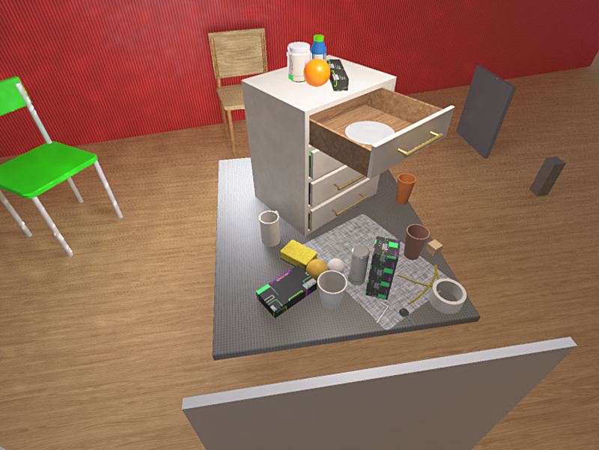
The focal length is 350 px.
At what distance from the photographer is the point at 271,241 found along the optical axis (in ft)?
4.012

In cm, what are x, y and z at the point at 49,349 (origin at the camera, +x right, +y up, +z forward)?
(-116.4, -58.0, 162.2)

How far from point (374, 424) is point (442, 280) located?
1.504 ft

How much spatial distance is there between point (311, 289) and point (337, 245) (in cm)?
23.1

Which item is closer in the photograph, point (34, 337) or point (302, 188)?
point (302, 188)

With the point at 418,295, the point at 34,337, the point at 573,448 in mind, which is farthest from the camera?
the point at 34,337

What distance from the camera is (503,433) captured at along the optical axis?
1.347 meters

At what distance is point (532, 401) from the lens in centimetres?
143.4

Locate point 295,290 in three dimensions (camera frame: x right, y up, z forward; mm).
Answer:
(-12, -197, 1051)

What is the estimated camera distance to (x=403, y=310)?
103.4 cm

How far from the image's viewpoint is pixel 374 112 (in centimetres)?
120.9

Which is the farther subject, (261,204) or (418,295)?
(261,204)

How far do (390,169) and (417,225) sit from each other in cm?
164.7

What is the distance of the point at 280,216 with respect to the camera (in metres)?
1.358

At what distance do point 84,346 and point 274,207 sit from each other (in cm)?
114.3

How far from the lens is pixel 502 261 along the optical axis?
2.004m

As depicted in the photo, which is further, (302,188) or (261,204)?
(261,204)

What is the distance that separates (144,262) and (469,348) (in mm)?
1769

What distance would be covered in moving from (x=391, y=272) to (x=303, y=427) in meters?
0.453

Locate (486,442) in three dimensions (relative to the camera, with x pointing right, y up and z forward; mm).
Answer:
(709, -826, 1325)

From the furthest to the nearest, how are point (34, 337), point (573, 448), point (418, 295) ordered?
point (34, 337) > point (573, 448) > point (418, 295)

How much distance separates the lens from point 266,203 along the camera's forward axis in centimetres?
140.0

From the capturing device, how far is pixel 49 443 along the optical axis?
1.336 metres
